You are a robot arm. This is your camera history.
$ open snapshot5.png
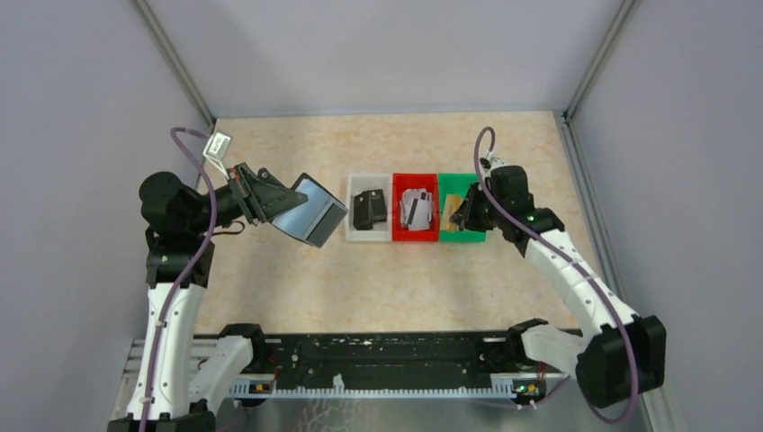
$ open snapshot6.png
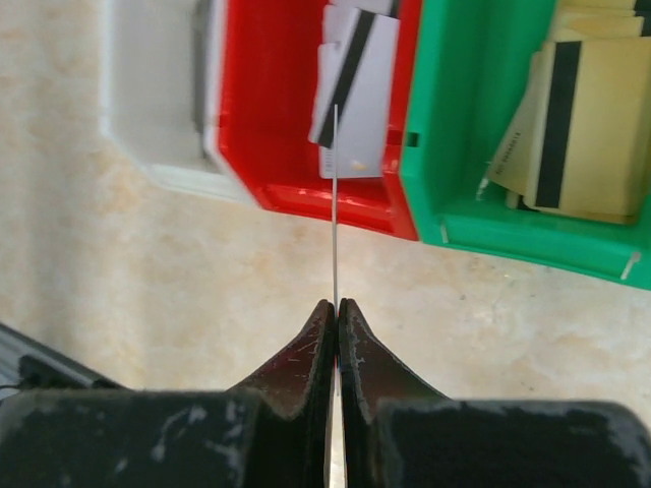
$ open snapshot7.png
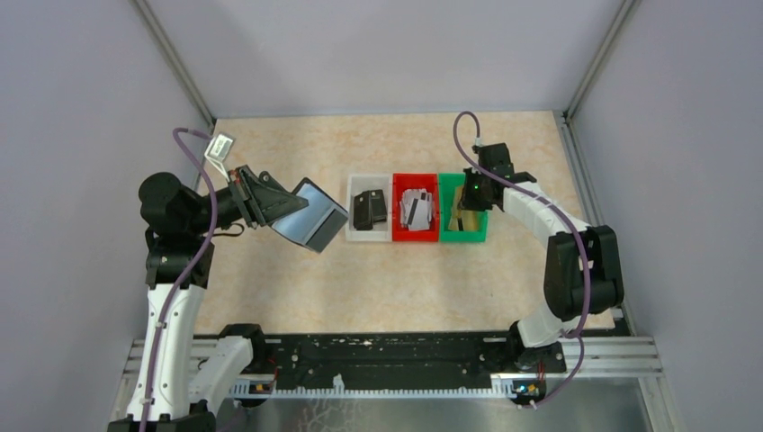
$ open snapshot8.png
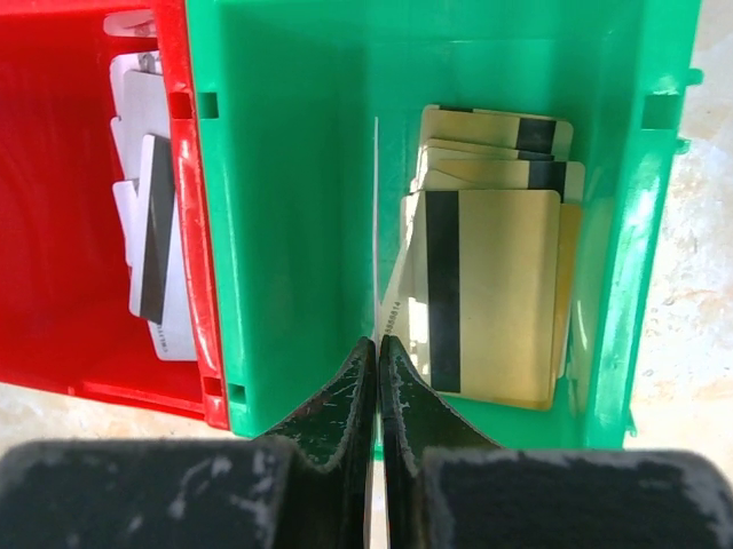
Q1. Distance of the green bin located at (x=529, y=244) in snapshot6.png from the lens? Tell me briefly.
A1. Maybe 8.6 in.

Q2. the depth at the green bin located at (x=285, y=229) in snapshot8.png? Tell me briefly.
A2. 6.7 in, roughly.

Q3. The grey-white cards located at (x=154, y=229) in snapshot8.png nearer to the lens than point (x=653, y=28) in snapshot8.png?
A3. no

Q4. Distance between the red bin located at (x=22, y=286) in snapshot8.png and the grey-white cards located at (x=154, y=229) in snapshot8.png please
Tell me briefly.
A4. Roughly 2.3 in in a straight line.

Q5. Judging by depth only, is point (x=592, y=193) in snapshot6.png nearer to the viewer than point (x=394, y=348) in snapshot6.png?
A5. yes

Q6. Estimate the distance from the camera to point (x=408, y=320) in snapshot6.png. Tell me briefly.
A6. Around 11.9 in.

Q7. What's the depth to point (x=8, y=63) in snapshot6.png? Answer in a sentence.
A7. I'd estimate 21.4 in.

